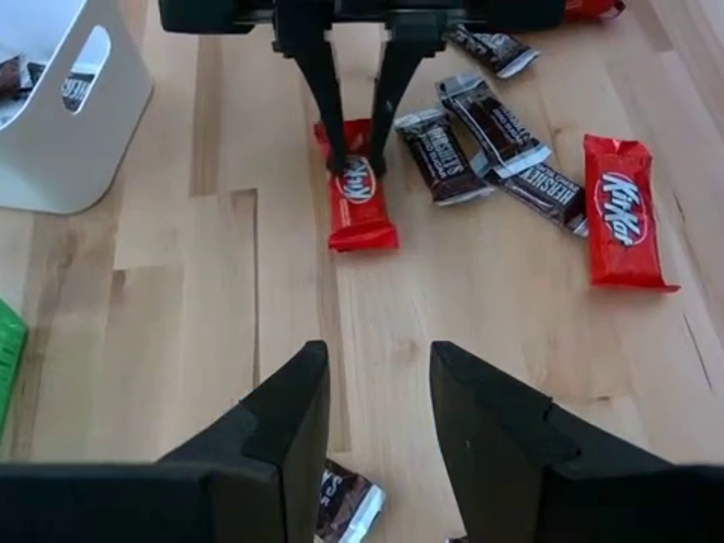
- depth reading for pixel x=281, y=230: 27.9 centimeters
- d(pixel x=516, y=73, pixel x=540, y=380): 19.3 centimeters
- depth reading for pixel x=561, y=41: 32.1 centimeters
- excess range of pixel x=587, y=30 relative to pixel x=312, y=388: 24.3 centimeters
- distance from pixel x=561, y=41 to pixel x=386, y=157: 14.1 centimeters
